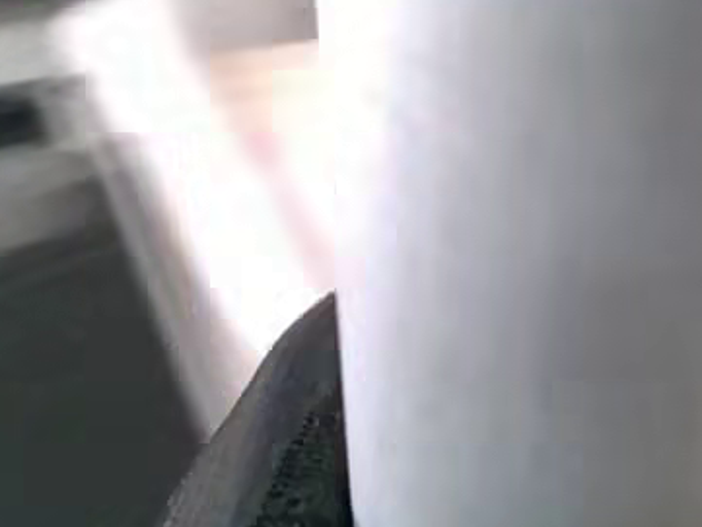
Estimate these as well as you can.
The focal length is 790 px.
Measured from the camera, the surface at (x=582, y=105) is 1.7 inches away.
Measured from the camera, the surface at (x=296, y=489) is 2.5 inches away.
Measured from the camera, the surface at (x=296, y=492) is 2.5 inches away.
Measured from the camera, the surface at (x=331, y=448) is 2.5 inches away.
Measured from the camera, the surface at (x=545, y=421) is 2.0 inches away.
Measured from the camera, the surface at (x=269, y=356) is 2.8 inches away.
